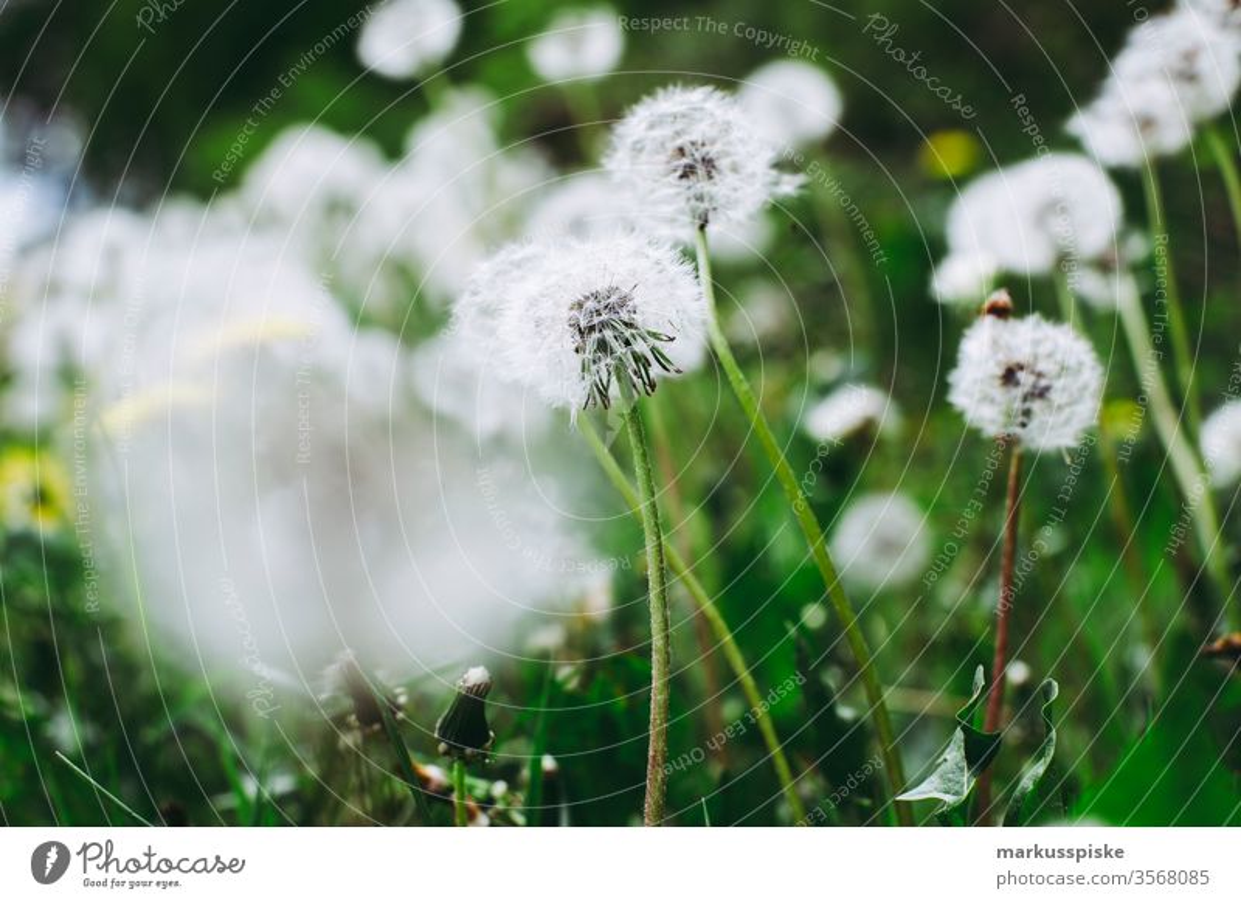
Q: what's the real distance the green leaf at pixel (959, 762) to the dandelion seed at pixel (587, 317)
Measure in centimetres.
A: They're about 12.1 cm apart.
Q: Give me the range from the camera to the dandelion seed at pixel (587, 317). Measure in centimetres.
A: 30.5 cm from the camera.
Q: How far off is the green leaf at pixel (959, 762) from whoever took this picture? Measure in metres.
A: The green leaf at pixel (959, 762) sits about 0.317 m away.
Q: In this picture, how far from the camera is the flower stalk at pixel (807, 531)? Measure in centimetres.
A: Roughly 31.5 cm.
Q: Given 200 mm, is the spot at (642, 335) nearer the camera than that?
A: no
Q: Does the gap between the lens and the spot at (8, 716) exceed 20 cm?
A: yes
